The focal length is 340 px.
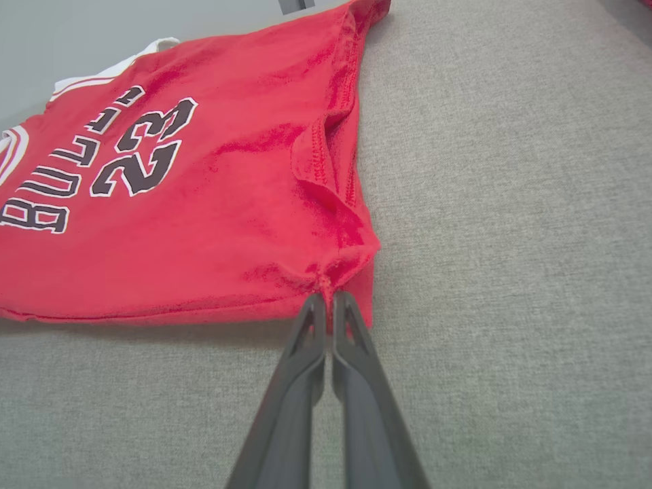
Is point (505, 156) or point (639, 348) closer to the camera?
point (639, 348)

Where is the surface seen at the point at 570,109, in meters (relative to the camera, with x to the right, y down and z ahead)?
(0.130, -0.072, 0.183)

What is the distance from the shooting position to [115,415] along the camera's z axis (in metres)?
0.155

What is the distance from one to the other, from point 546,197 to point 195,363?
18.3 cm

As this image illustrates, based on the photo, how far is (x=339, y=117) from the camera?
0.681 feet

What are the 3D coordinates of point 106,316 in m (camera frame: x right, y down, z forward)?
(-0.116, 0.038, 0.172)

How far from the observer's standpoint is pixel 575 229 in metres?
0.146

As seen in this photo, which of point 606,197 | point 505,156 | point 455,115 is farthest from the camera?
point 455,115

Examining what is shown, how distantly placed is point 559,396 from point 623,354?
0.029 m

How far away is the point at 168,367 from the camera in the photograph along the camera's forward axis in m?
0.161

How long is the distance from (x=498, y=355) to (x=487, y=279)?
3.3 cm

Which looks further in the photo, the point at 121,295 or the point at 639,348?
the point at 121,295

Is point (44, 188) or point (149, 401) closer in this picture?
point (149, 401)

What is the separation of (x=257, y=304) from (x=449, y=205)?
10.4 centimetres

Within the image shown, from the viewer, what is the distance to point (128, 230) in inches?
8.07

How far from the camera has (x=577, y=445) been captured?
0.345 feet

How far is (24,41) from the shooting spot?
28.72 inches

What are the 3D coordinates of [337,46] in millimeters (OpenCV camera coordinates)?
(8, -138, 246)

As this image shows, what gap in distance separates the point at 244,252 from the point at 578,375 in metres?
0.147

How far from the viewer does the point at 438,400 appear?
12.3 cm

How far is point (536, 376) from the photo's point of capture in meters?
0.120

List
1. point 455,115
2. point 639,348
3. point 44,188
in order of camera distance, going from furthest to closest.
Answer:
point 44,188, point 455,115, point 639,348

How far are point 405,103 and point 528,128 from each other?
0.234ft
